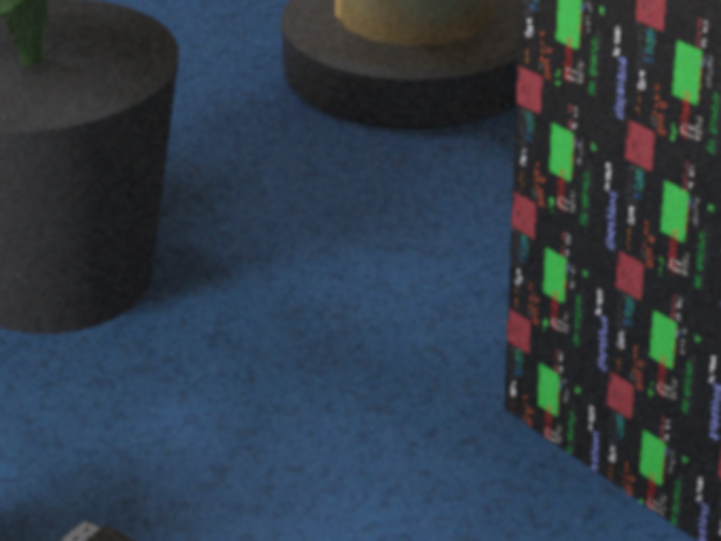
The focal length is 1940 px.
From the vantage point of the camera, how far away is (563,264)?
2.460 feet

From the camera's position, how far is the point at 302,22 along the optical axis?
3.412 ft

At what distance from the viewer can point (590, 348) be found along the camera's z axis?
756 millimetres

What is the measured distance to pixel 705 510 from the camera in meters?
0.74

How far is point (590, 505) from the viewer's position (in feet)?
2.51

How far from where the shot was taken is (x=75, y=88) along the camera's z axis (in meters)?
0.81

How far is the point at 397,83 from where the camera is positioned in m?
0.99

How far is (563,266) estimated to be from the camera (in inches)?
29.54

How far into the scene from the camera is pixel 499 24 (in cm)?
103.5
